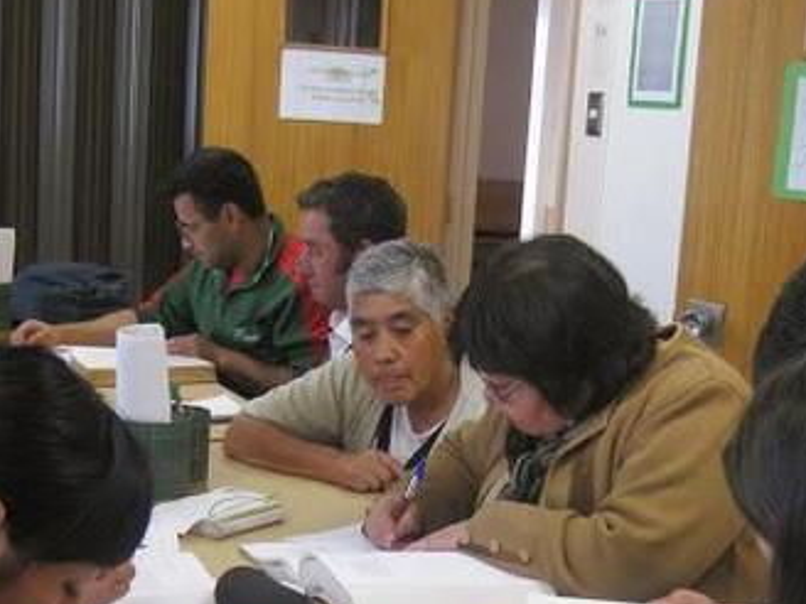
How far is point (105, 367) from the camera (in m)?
3.533
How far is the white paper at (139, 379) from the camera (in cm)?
247.9
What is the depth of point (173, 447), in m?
2.502
